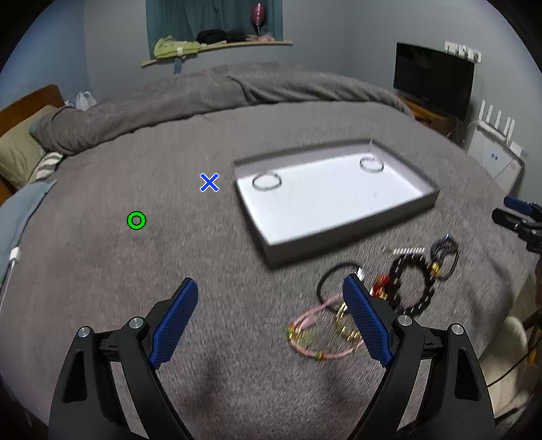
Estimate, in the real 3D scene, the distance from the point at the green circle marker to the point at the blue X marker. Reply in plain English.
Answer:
Roughly 144 millimetres.
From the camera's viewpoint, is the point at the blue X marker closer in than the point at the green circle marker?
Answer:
No.
